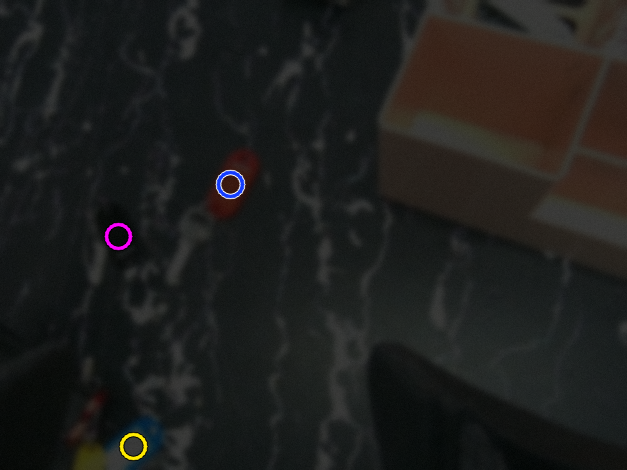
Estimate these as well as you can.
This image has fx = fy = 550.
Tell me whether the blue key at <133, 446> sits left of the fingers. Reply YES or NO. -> YES.
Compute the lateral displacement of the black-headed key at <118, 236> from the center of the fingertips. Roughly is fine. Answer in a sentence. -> My estimate is 76mm left.
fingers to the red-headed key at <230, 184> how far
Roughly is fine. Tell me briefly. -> Looks like 225mm.
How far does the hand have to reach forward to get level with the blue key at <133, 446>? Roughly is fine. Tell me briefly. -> Looks like 59mm.
